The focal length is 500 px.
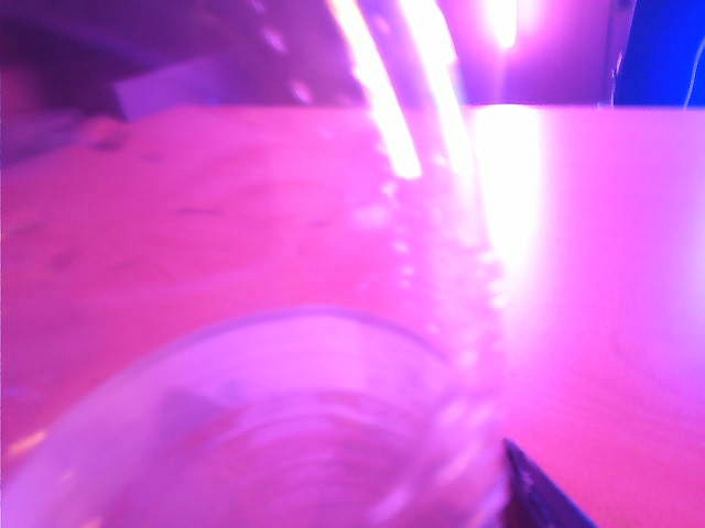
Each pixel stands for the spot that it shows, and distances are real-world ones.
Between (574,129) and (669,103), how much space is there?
0.593 m

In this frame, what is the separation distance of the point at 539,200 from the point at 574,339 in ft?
0.585

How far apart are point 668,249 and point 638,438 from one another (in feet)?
0.549

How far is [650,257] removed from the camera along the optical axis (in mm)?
319

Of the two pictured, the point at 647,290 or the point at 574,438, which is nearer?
the point at 574,438

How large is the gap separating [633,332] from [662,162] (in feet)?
0.848

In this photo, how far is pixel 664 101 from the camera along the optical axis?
0.987m

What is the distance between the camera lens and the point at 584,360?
24.9 cm

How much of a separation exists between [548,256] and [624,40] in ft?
2.948

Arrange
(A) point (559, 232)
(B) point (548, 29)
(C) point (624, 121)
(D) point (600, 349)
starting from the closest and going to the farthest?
(D) point (600, 349), (A) point (559, 232), (C) point (624, 121), (B) point (548, 29)

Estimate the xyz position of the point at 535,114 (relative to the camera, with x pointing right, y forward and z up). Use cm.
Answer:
(21.4, 60.9, 17.9)

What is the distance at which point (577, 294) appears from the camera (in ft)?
0.973

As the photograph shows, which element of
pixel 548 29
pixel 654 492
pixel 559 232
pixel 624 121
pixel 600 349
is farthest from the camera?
pixel 548 29

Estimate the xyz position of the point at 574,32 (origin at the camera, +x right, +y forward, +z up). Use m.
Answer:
(0.462, 1.079, 0.494)

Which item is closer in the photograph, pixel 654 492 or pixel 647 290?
pixel 654 492

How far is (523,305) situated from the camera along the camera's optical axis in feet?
0.965

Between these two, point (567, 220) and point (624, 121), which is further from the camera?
point (624, 121)

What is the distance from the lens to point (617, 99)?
105.2 centimetres

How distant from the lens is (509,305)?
29.7 cm

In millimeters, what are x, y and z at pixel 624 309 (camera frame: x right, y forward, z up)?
(147, 279, -26)

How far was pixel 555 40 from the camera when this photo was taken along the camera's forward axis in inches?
43.88

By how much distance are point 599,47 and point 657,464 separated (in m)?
1.081

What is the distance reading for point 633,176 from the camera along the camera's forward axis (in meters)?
0.430
